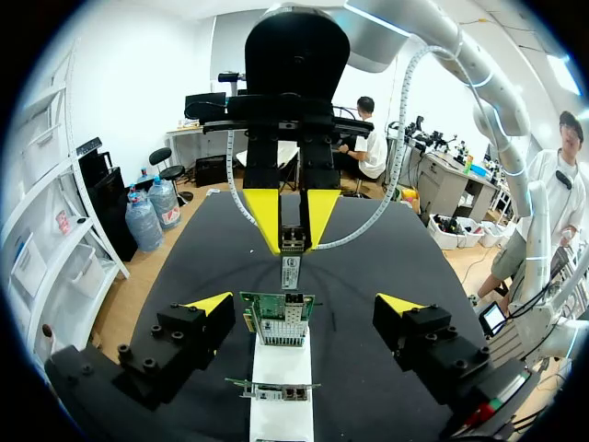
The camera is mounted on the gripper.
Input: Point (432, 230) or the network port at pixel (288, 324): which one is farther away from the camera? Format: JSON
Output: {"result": "point (432, 230)"}
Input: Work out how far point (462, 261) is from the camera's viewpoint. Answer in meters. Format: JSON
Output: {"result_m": 1.463}
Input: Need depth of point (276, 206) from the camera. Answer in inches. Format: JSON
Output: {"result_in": 5.2}
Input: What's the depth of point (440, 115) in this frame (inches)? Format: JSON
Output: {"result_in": 84.6}
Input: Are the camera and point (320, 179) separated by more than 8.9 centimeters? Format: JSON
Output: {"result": true}
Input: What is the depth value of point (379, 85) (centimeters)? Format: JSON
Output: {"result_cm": 213.9}
